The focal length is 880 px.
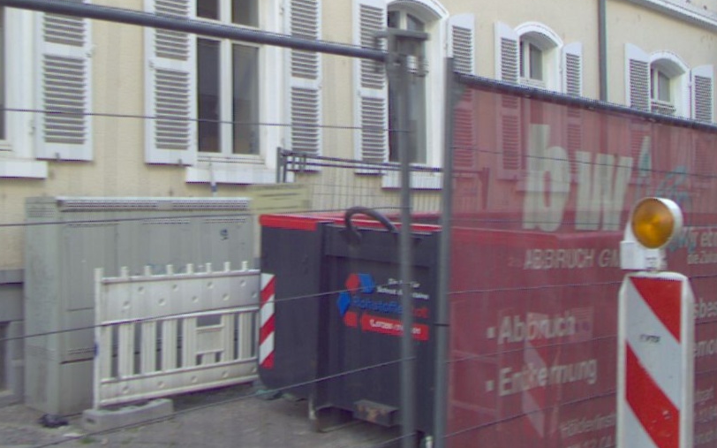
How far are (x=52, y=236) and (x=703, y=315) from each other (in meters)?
4.31

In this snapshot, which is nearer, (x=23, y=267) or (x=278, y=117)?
(x=23, y=267)

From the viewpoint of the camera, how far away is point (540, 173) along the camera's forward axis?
12.2 feet

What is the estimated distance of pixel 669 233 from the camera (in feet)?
14.8

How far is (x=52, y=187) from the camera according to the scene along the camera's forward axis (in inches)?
273

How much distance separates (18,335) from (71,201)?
1.20 metres

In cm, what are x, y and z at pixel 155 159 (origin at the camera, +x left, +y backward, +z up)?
(182, -769, 56)

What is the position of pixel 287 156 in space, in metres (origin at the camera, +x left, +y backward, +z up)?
(0.74, -9.00, 0.66)

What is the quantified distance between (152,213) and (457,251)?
13.5ft

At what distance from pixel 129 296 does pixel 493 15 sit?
7.21 metres

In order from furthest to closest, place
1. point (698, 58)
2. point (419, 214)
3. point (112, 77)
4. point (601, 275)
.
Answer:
point (698, 58) > point (112, 77) > point (601, 275) > point (419, 214)

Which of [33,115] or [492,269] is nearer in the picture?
[492,269]

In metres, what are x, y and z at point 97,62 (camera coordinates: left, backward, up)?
(2.24, -7.28, 1.34)

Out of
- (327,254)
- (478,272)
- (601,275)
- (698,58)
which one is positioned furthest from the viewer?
(698,58)

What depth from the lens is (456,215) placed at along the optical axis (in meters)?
3.27

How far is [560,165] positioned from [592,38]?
10.7 m

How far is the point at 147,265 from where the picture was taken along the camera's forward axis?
6.52 meters

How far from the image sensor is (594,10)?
13.9 m

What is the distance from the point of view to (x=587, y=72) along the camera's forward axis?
13.8 meters

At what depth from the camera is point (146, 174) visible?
765 cm

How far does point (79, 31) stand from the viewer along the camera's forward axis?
7084 mm

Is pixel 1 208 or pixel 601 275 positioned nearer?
pixel 601 275

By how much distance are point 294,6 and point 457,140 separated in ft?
19.9
